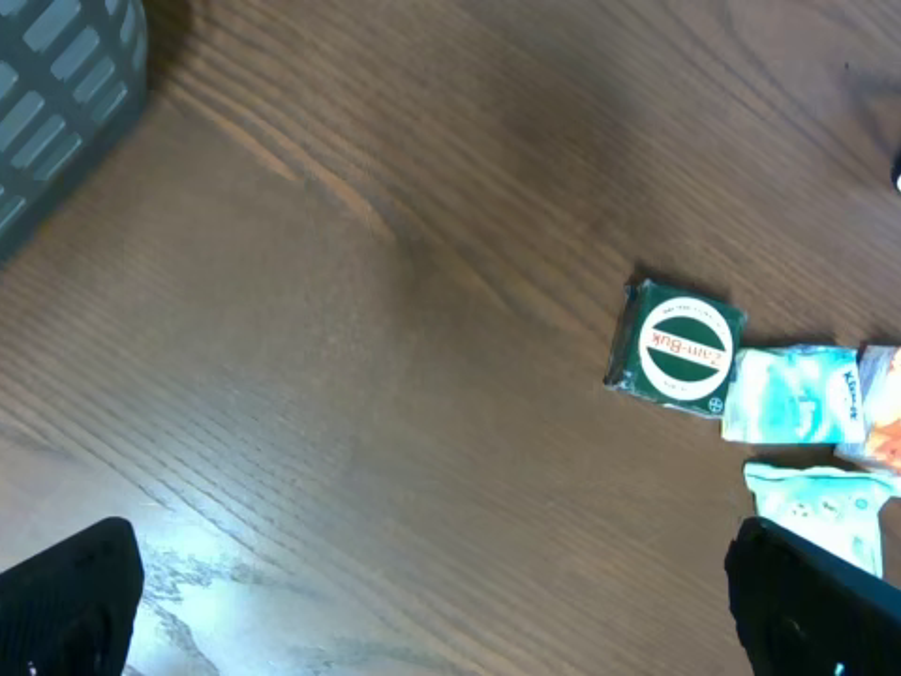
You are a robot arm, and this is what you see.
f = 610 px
the teal packet at (793, 404) real width: 53mm
distance camera to the green packet at (676, 340): 330mm
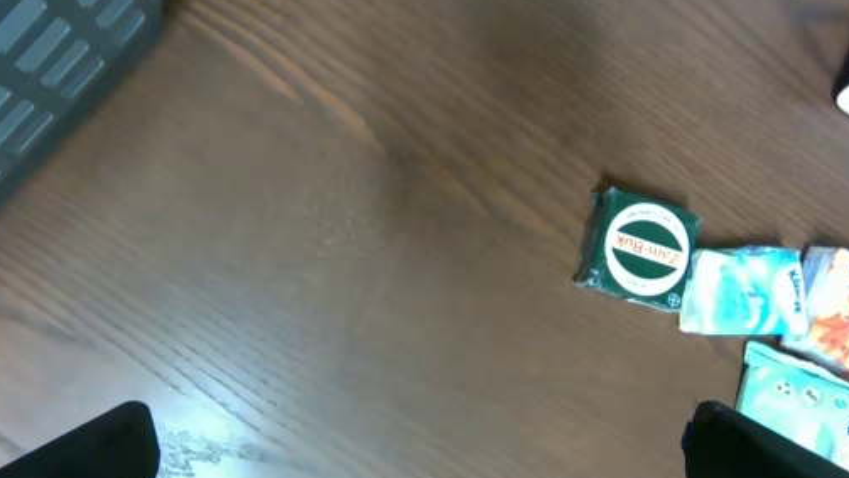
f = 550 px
distance camera to the green packet at (638, 242): 330mm
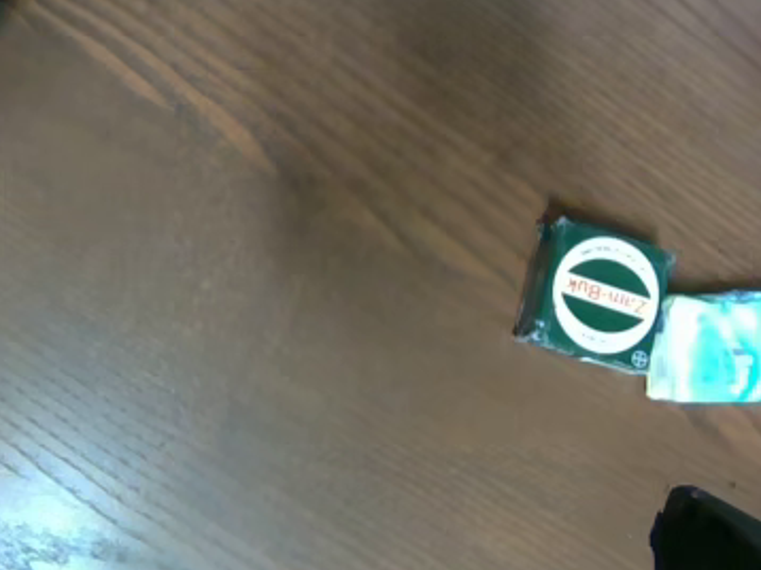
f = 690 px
distance camera to the green packet at (596, 283): 330mm
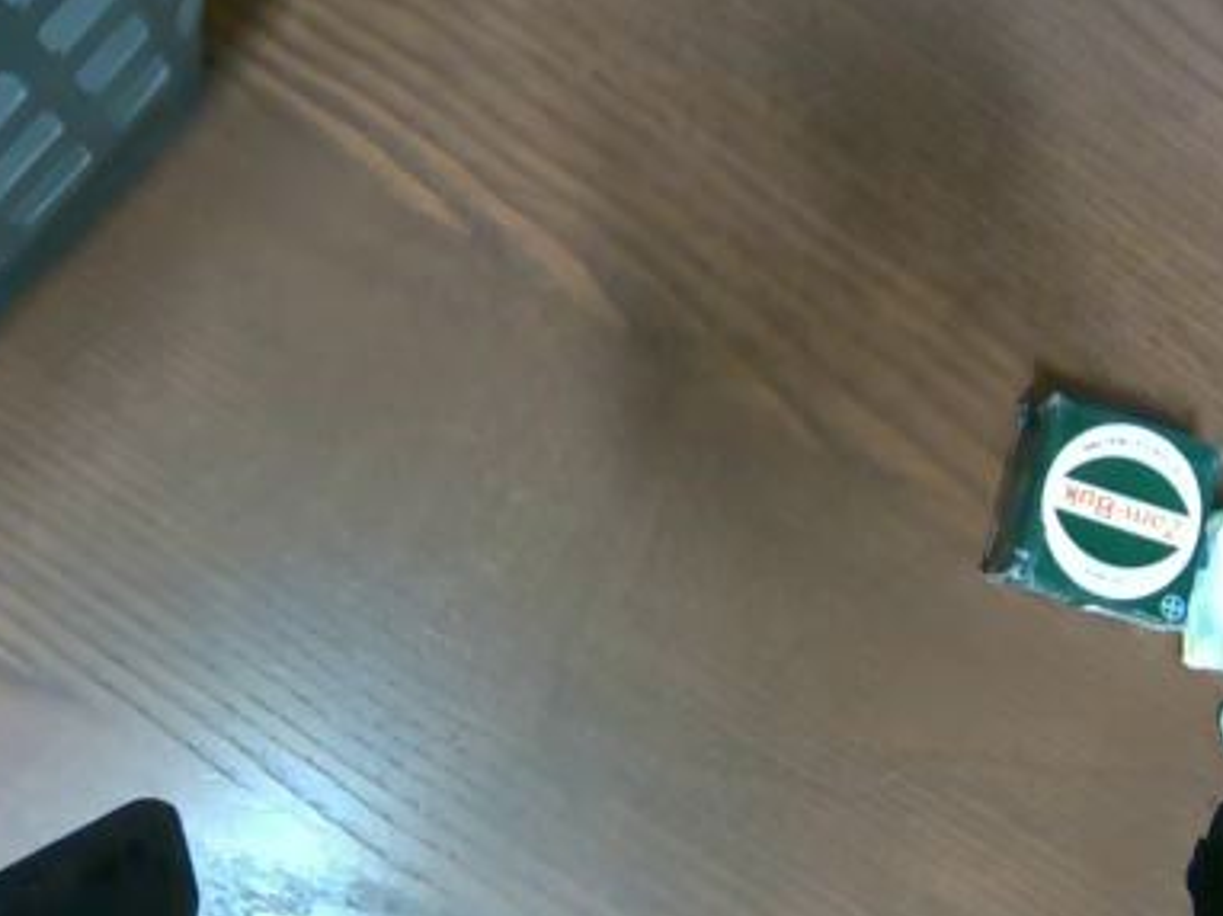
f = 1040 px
distance camera to the green packet at (1106, 494): 330mm
